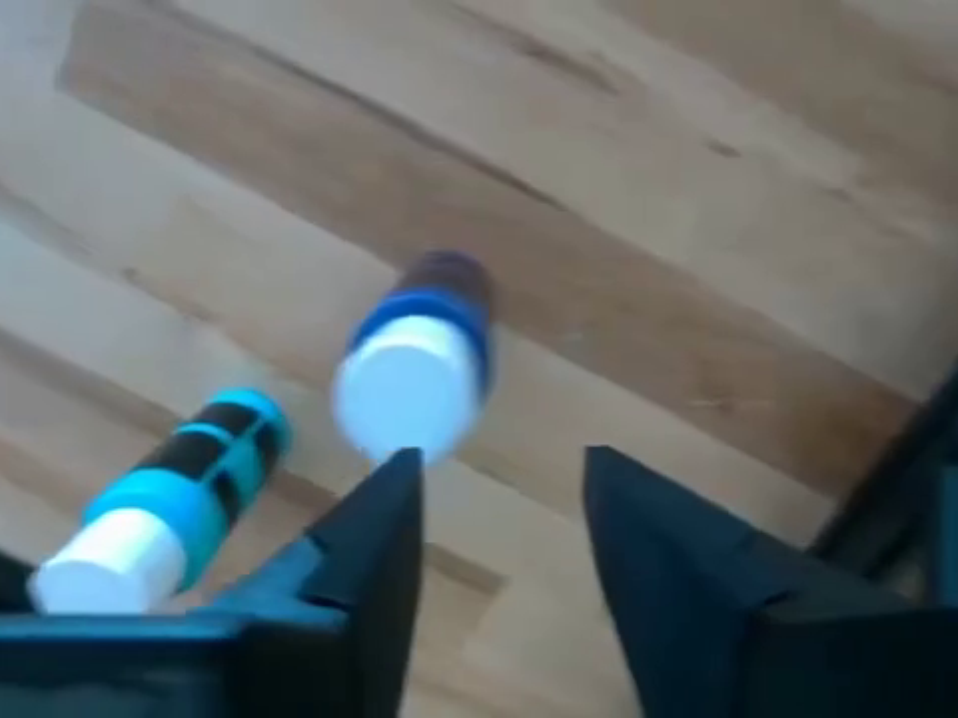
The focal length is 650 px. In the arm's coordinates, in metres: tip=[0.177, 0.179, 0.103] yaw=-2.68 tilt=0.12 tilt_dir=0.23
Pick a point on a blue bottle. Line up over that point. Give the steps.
Blue bottle: pixel (412, 369)
Spot straight below the gripper: (526, 303)
Offset right in the image ≈ -0.020 m
Offset up in the image ≈ 0.011 m, after correcting for the viewing angle (in raw pixels, the point is below the landing spot)
Image right, in the arm's axes = (cos(yaw), sin(yaw)) = (cos(-2.68), sin(-2.68)) = (-0.895, -0.445)
Image up, in the arm's axes = (-sin(yaw), cos(yaw)) = (0.445, -0.895)
Move = offset right × image right + offset up × image up = -0.020 × (-0.895, -0.445) + 0.011 × (0.445, -0.895) = (0.023, -0.001) m
Target = tip + move = (0.177, 0.179) + (0.023, -0.001) = (0.200, 0.178) m
Length of the move = √(0.023² + (-0.001)²) = 0.023 m
Lined up before the move (within 0.02 m)? 0.023 ≥ 0.02, so no
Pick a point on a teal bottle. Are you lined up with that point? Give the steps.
Teal bottle: pixel (164, 501)
Spot straight below the gripper: (526, 303)
Offset right in the image ≈ -0.089 m
Offset up in the image ≈ -0.035 m
Image right, in the arm's axes = (cos(yaw), sin(yaw)) = (cos(-2.68), sin(-2.68)) = (-0.895, -0.445)
Image up, in the arm's axes = (-sin(yaw), cos(yaw)) = (0.445, -0.895)
Move = offset right × image right + offset up × image up = -0.089 × (-0.895, -0.445) + (-0.035) × (0.445, -0.895) = (0.064, 0.071) m
Target = tip + move = (0.177, 0.179) + (0.064, 0.071) = (0.241, 0.250) m
Length of the move = √(0.064² + 0.071²) = 0.096 m
Lined up (within 0.02 m)? 0.096 ≥ 0.02, so no
